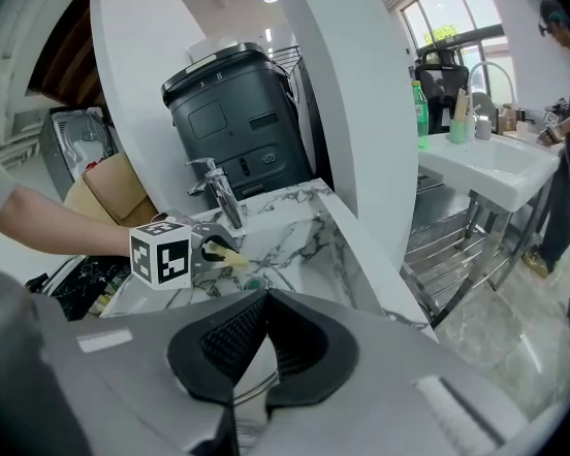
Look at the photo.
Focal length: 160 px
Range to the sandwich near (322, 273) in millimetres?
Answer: no sandwich in this image
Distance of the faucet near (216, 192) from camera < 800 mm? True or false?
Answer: true
